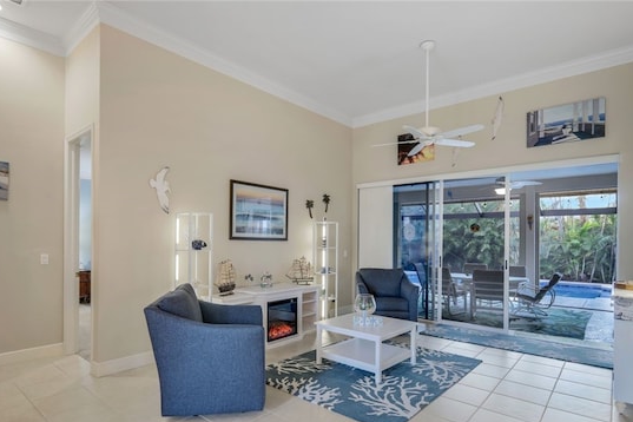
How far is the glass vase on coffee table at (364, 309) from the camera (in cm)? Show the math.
Endpoints: (364, 293), (364, 325)
Real size ≈ 35.4 cm
Size in the image = 325 - 293 = 32 px
Focal length ≈ 350 px
Depth = focal length · real size / size in the image = 350 · 35.4 / 32 = 387.2 cm
